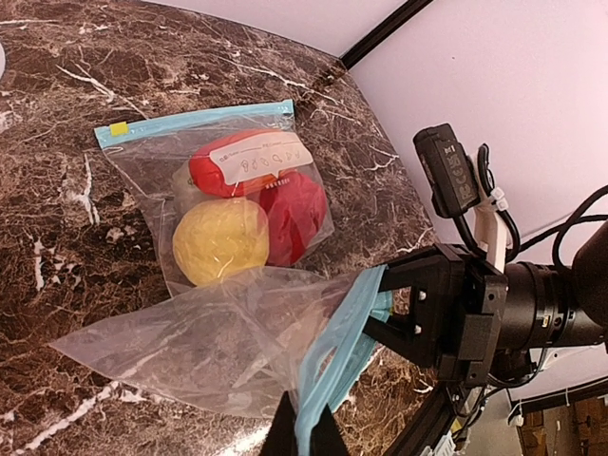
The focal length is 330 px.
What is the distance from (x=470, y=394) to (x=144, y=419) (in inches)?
21.42

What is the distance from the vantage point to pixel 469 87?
24.30 inches

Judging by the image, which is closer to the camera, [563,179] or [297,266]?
[297,266]

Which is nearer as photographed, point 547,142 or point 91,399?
point 91,399

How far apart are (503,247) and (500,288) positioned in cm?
3.7

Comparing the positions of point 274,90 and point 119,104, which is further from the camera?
point 274,90

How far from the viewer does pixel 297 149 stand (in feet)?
0.944

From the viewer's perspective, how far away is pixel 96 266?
0.222 metres

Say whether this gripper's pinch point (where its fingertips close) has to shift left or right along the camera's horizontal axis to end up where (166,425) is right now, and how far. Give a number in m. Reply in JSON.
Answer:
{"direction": "left", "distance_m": 0.101}

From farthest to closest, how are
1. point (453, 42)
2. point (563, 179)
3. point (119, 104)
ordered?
point (453, 42) > point (563, 179) > point (119, 104)

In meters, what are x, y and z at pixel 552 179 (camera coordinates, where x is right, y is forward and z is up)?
(0.532, 0.524, 0.104)

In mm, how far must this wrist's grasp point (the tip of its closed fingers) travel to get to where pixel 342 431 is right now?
268

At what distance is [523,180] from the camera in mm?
569

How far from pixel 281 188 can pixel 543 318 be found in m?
0.221

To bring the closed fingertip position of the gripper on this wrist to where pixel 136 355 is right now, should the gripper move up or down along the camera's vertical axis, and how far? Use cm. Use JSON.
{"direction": "down", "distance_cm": 4.0}

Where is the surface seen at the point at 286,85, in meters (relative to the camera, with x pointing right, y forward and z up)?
(-0.015, 0.513, 0.242)

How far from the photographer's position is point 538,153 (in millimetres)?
537

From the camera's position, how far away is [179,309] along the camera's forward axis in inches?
9.56

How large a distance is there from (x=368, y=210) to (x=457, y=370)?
37.4 centimetres

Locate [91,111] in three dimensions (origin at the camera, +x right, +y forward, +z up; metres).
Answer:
(-0.202, 0.265, 0.117)

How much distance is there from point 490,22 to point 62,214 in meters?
0.844

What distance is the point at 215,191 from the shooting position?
9.47 inches

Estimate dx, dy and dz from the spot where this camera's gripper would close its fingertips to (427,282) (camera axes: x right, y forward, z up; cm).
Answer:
(7.1, 7.8, 2.4)

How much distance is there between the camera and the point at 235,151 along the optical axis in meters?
0.234

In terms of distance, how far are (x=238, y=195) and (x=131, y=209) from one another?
102mm

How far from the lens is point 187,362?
230 mm

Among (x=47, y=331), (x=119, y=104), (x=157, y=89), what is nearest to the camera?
(x=47, y=331)
